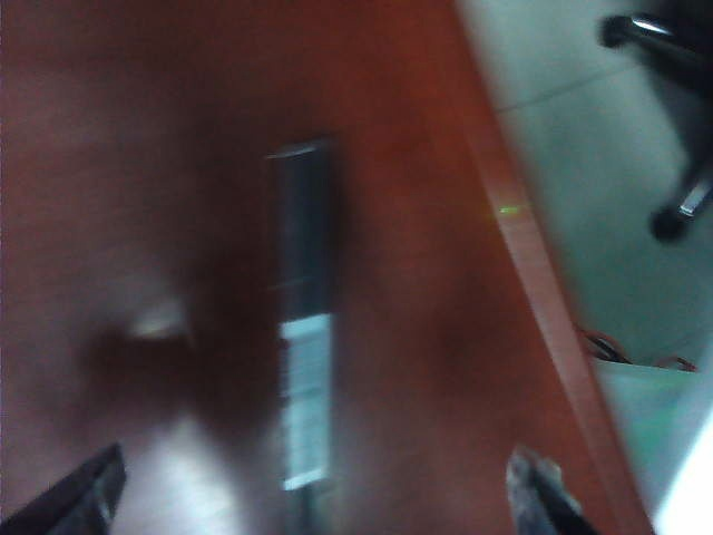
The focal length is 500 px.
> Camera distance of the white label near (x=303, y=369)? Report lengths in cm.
17.5
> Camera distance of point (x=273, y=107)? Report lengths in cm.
17.4
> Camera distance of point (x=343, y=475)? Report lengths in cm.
17.8
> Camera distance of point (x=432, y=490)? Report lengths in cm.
18.4
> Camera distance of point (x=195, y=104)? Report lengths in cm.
16.9
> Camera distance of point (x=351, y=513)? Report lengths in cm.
17.8
